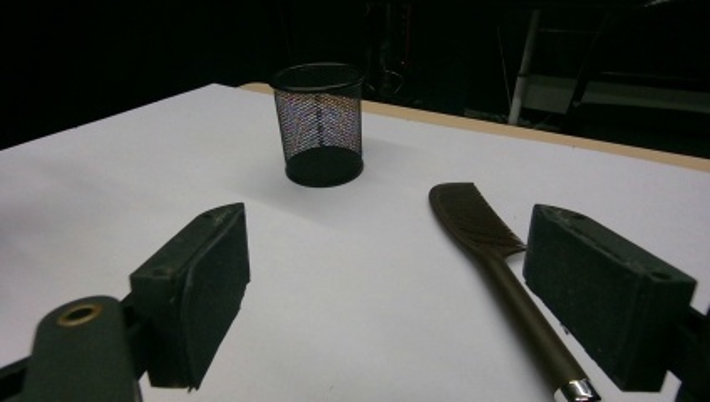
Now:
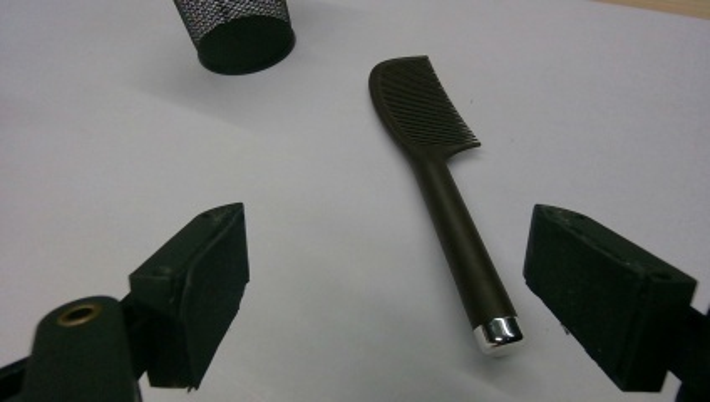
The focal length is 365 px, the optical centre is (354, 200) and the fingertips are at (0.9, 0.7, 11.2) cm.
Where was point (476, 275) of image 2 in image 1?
[547, 346]
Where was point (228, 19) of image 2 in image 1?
[319, 146]
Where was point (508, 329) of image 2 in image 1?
[584, 390]
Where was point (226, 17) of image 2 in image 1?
[318, 145]
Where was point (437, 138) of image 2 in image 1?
[494, 242]
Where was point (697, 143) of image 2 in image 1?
out of view
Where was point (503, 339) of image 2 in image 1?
[581, 398]
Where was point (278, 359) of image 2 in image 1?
out of view
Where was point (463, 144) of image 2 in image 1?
[515, 248]
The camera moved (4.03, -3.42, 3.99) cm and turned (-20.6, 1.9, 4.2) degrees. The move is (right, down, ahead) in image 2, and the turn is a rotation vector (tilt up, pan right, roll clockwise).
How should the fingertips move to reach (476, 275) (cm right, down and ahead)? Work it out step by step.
Match in image 1: (547, 346)
Lens distortion: small
With the camera's turn undone = (547, 346) rotated by (20.6, -1.9, -4.2) degrees = (525, 194)
Disparity in y = 194 - 275 = -81 px
Pixels from centre = 194 - 200 = -6 px
Depth = (focal length * move down - pixels from centre * move ahead) / disparity = (365 * (-3.42) - (-6) * 3.99) / (-81) = (-1248.3 - (-23.94)) / (-81) = -1224.36 / (-81) = 15.1 cm
Right of the camera = (x - centre x) * depth / focal length = (476 - 354) * 15.1 / 365 = 5.0 cm
Down from the camera = (y - centre y) * depth / focal length = (275 - 200) * 15.1 / 365 = 3.1 cm
From the fingertips = (right, down, depth) - fingertips = (5.0, 3.1, 15.1) - (0.9, 0.7, 11.2) = (4.1, 2.4, 3.9) cm
Would the fingertips close on that exact spot? no
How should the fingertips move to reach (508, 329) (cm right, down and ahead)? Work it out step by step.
Match in image 1: (584, 390)
Lens distortion: small
With the camera's turn undone = (584, 390) rotated by (20.6, -1.9, -4.2) degrees = (553, 228)
Disparity in y = 228 - 329 = -101 px
Pixels from centre = 228 - 200 = 28 px
Depth = (focal length * move down - pixels from centre * move ahead) / disparity = (365 * (-3.42) - 28 * 3.99) / (-101) = (-1248.3 - 111.72) / (-101) = -1360.02 / (-101) = 13.5 cm
Right of the camera = (x - centre x) * depth / focal length = (508 - 354) * 13.5 / 365 = 5.7 cm
Down from the camera = (y - centre y) * depth / focal length = (329 - 200) * 13.5 / 365 = 4.8 cm
From the fingertips = (right, down, depth) - fingertips = (5.7, 4.8, 13.5) - (0.9, 0.7, 11.2) = (4.8, 4.1, 2.3) cm
Would the fingertips close on that exact spot? no
